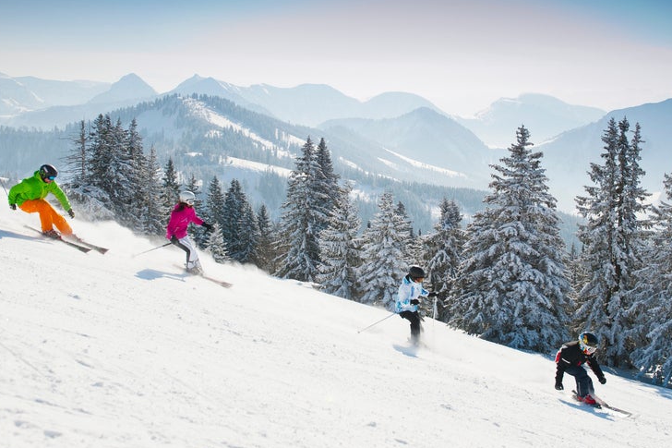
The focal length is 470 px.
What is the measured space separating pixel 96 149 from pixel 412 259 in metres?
25.6

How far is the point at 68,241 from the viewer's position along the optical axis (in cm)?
1250

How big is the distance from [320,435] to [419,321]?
21.2 ft

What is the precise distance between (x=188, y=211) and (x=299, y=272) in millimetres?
23603

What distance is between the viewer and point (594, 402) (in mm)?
9765

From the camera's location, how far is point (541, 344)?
23.3 m

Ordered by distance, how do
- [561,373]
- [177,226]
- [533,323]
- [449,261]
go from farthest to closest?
[449,261] > [533,323] > [177,226] > [561,373]

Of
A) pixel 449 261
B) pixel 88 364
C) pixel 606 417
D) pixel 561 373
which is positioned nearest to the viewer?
pixel 88 364

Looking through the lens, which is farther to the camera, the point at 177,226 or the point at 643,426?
the point at 177,226

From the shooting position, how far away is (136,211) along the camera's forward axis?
3902cm

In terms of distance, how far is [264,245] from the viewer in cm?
5419

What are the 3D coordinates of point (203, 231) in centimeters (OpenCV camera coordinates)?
(-1384, 66, 5042)

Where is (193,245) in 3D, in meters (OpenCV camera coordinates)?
(-3.95, 0.56, 13.39)

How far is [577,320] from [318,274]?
1777cm

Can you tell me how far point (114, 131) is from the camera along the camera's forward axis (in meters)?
37.4

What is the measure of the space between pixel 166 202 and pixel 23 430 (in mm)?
49080

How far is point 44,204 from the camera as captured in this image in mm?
12806

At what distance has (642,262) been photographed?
25.3 m

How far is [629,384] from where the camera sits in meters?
15.0

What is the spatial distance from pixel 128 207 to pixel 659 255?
119 ft

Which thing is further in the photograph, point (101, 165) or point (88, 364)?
point (101, 165)

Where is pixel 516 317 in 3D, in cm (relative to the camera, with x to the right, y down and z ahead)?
(922, 473, 2352)

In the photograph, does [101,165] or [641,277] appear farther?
[101,165]
